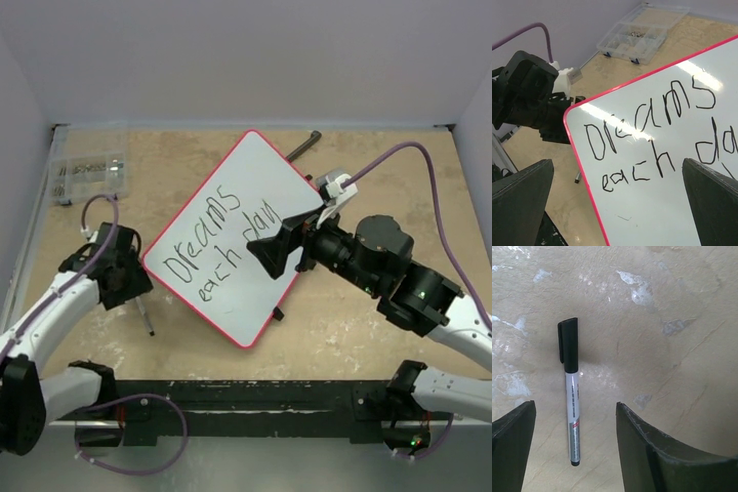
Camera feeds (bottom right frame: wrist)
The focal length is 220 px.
How far would my fingertips travel in a straight line to get to the marker at column 571, row 392?
0.033 meters.
